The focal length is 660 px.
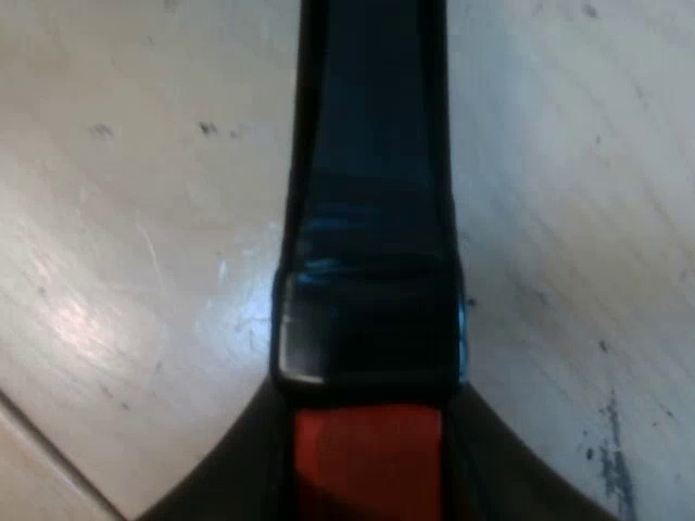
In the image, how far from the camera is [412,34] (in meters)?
0.098

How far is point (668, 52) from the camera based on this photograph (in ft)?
0.572

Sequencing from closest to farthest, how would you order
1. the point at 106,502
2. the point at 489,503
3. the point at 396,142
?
the point at 489,503
the point at 396,142
the point at 106,502

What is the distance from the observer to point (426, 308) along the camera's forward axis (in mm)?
90

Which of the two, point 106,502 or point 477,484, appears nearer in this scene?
point 477,484

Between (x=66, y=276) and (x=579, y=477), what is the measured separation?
13.3 cm

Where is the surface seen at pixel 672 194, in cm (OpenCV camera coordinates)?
(8.0, -2.0, 17.0)

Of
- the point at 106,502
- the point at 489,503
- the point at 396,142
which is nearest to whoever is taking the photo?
the point at 489,503

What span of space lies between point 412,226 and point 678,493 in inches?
4.55

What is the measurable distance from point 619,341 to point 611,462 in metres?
0.030

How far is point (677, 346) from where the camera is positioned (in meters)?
0.166

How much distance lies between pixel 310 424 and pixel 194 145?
0.101 meters

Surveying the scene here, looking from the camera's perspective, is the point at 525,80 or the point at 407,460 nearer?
the point at 407,460

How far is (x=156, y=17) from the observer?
0.557ft

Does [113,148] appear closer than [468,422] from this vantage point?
No

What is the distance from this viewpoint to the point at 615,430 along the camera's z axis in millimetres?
164

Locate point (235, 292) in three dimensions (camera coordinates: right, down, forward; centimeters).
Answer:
(-3.0, 0.5, 16.3)

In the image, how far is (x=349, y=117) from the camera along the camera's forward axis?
96 mm

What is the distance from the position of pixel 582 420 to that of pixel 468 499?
0.100m

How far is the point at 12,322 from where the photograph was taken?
0.160 metres

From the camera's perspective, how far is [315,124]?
0.316 feet

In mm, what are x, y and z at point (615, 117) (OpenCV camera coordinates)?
(66, -40, 172)
